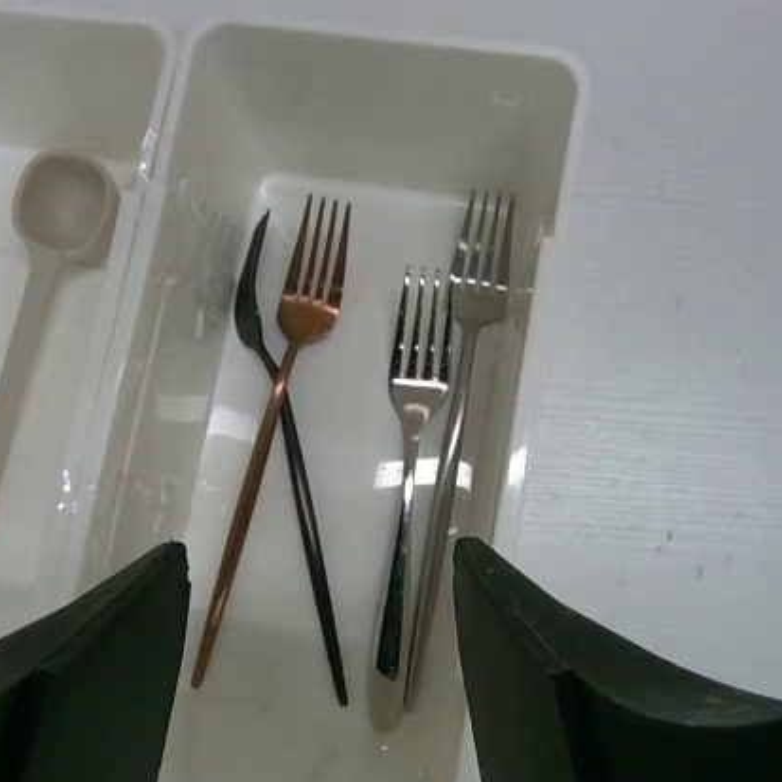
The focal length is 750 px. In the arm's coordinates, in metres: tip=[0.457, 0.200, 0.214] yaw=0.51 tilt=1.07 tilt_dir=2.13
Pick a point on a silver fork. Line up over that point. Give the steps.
Silver fork: pixel (421, 355)
Going straight down, the gripper lands at: (377, 581)
Gap right in the picture ≈ 0.022 m
Gap up in the picture ≈ 0.098 m
Picture right, in the arm's axes = (cos(yaw), sin(yaw)) = (cos(0.51), sin(0.51)) = (0.873, 0.488)
Picture up, in the arm's axes = (-sin(yaw), cos(yaw)) = (-0.488, 0.873)
Move = gap right × picture right + gap up × picture up = 0.022 × (0.873, 0.488) + 0.098 × (-0.488, 0.873) = (-0.029, 0.096) m
New position = tip + move = (0.457, 0.200) + (-0.029, 0.096) = (0.428, 0.296) m
Distance to move = √((-0.029)² + 0.096²) = 0.100 m
Lined up already (within 0.02 m)? 0.100 ≥ 0.02, so no
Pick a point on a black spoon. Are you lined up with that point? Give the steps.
Black spoon: pixel (248, 320)
Going straight down, the gripper lands at: (377, 581)
Gap right in the picture ≈ -0.055 m
Gap up in the picture ≈ 0.117 m
Picture right, in the arm's axes = (cos(yaw), sin(yaw)) = (cos(0.51), sin(0.51)) = (0.873, 0.488)
Picture up, in the arm's axes = (-sin(yaw), cos(yaw)) = (-0.488, 0.873)
Move = gap right × picture right + gap up × picture up = -0.055 × (0.873, 0.488) + 0.117 × (-0.488, 0.873) = (-0.105, 0.075) m
New position = tip + move = (0.457, 0.200) + (-0.105, 0.075) = (0.352, 0.275) m
Distance to move = √((-0.105)² + 0.075²) = 0.129 m
Lined up (within 0.02 m)? 0.129 ≥ 0.02, so no
